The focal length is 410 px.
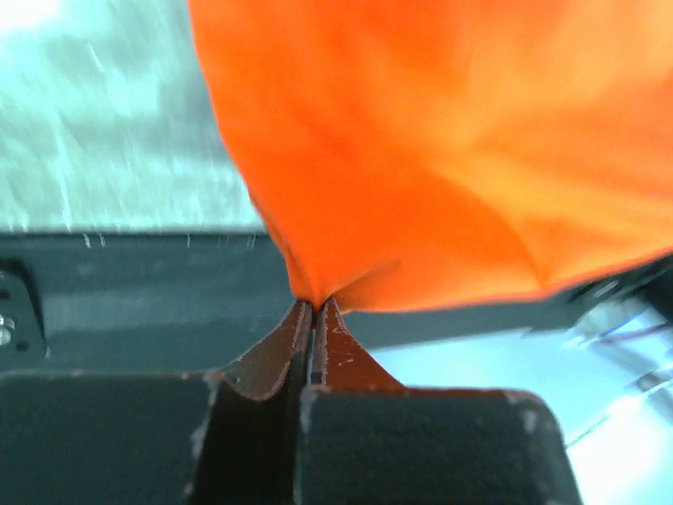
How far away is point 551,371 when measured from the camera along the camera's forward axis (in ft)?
1.674

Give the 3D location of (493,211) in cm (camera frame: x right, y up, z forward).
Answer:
(7.9, 2.1, 20.4)

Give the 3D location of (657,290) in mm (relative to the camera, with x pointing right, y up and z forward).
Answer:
(302, -33, 381)

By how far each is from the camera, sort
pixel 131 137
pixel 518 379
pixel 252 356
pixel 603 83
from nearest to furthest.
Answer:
pixel 252 356
pixel 131 137
pixel 603 83
pixel 518 379

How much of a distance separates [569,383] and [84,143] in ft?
1.996

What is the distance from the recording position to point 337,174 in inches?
7.32

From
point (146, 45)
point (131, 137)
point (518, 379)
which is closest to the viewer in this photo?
point (146, 45)

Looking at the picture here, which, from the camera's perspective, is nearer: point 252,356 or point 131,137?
point 252,356

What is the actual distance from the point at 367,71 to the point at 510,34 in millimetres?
66

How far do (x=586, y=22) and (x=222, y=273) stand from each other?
22.0 cm

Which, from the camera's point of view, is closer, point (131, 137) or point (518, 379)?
point (131, 137)

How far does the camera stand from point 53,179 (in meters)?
0.178

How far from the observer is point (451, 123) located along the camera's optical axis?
196 mm

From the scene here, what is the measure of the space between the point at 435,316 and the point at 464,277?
0.520 ft

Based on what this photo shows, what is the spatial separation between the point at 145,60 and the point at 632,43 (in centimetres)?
21.9

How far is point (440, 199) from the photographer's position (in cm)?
19.9

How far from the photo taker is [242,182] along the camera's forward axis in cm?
20.6

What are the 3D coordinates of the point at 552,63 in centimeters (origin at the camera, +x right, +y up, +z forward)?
(10.2, 9.0, 19.1)

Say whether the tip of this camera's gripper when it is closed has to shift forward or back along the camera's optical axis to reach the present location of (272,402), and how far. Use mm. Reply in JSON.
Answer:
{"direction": "back", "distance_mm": 103}

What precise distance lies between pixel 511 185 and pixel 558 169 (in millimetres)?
26

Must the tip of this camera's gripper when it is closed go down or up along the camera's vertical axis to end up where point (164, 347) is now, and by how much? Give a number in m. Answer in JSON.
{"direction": "down", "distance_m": 0.042}

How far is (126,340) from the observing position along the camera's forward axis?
250 mm

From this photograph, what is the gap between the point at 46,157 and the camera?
0.171 metres

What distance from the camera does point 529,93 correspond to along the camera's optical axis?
19.6 centimetres

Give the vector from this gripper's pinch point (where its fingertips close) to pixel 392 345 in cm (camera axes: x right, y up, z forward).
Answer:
(5.5, -5.9, 20.2)

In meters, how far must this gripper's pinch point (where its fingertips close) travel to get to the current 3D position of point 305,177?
0.061
